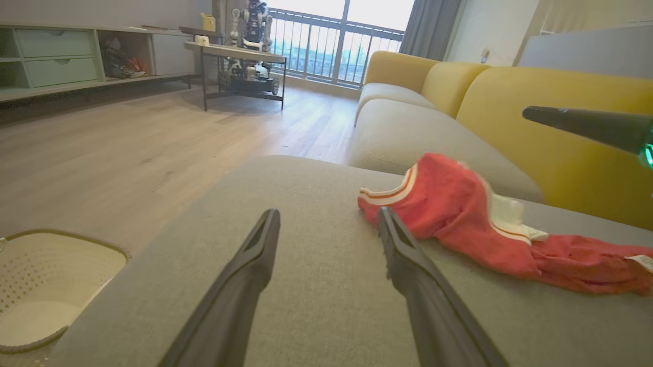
Depth estimate for the garment located at x=458, y=219, please. I need it in centimetres. Answer in JSON. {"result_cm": 29.4}
Is the distance from the camera to the spot at x=342, y=324 greater than the distance to the spot at x=158, y=35? Answer in JSON. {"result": false}
Guess how far the spot at x=271, y=137 is from the lens. I need it in centimetres. Answer in JSON. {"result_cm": 167.8}
Could you check which is nearer to the camera, the spot at x=410, y=105 or the spot at x=503, y=236? Answer in JSON. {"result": "spot at x=503, y=236"}
Need the closer of the spot at x=50, y=232 and the spot at x=543, y=278 to the camera. Answer in JSON. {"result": "spot at x=543, y=278"}
Judging from the image, how far is the spot at x=271, y=137 from the garment located at x=458, y=219, in centimetres? Answer in JSON. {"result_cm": 153.8}
Give me the direct distance from the spot at x=342, y=324 to the spot at x=410, y=105. I need it in centimetres. Answer in JSON. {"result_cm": 154.6}
